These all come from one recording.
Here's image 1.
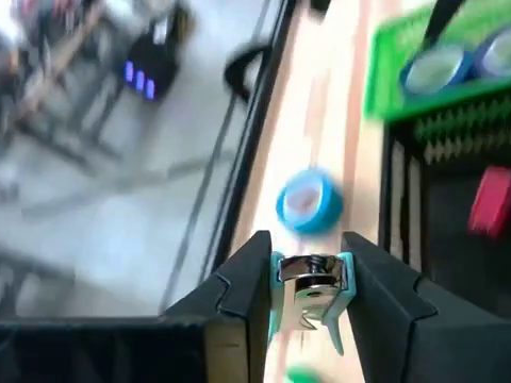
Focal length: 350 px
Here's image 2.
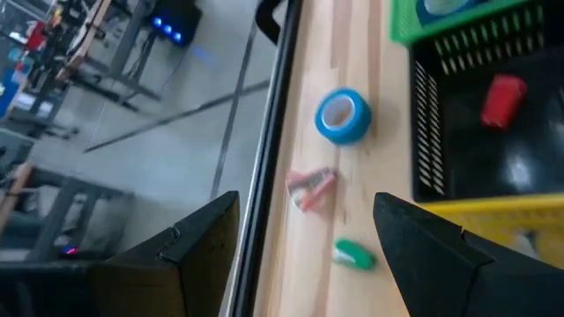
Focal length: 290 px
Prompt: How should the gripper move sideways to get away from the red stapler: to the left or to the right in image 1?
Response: Left.

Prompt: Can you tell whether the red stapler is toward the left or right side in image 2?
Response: Right.

